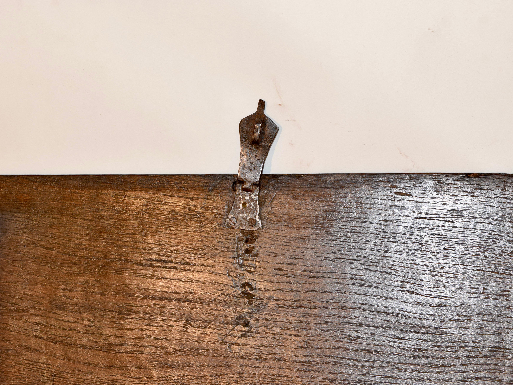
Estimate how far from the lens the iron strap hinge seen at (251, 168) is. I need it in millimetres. Maybe 397 millimetres.
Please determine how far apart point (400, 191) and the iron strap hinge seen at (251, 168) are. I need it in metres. They're about 0.129 metres apart.
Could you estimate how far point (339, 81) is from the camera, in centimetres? The camera is 38.3 centimetres from point (339, 81).
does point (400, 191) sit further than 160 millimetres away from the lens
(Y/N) Y
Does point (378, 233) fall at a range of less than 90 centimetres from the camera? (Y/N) Y
